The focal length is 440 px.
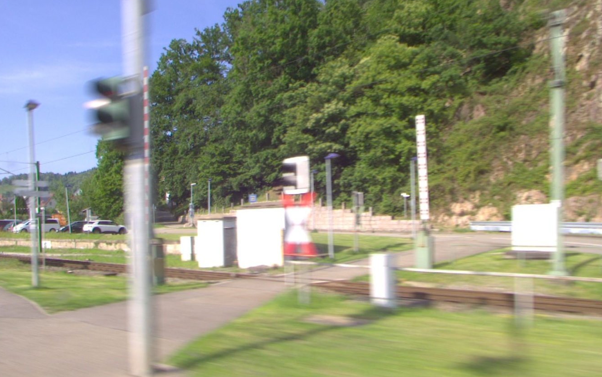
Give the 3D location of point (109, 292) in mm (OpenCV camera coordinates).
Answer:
(-4960, 2559, 11121)

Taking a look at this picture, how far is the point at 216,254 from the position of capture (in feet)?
71.9

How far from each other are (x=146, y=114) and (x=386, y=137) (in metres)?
39.6

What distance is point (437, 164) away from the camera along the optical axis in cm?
4119

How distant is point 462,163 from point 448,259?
71.4 ft

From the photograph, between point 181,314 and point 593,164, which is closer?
point 181,314

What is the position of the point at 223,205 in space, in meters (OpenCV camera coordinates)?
(-12.35, 2.70, 70.14)

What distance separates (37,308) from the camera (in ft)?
27.6

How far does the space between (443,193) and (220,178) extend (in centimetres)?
3233

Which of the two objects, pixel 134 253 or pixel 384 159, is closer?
pixel 134 253

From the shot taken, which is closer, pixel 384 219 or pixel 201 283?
pixel 201 283

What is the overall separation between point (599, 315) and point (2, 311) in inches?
465

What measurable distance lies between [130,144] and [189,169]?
74628 mm

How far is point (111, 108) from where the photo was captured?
14.4 ft

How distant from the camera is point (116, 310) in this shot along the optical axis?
347 inches

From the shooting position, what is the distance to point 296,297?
895 centimetres

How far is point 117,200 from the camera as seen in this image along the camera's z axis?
234 feet

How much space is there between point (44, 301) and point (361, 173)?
1396 inches

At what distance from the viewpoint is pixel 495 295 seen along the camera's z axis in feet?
38.6

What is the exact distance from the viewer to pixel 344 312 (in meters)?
8.01

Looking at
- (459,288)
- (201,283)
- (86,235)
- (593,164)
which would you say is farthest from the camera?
(86,235)

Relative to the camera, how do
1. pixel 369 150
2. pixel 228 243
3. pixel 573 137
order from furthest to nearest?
pixel 369 150, pixel 573 137, pixel 228 243

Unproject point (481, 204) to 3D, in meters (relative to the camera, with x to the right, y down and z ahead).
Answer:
(14.72, 1.27, 36.81)
